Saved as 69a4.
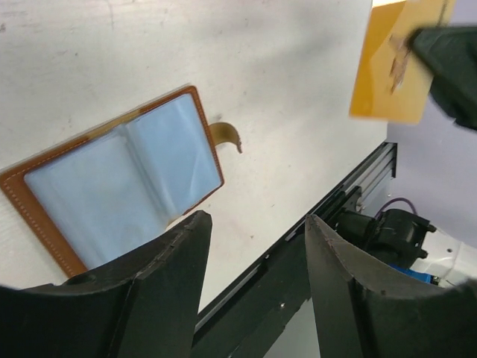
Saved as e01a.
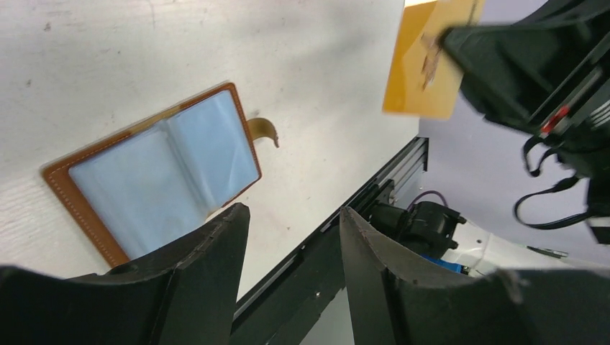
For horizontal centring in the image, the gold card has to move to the left.
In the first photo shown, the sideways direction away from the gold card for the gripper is left.
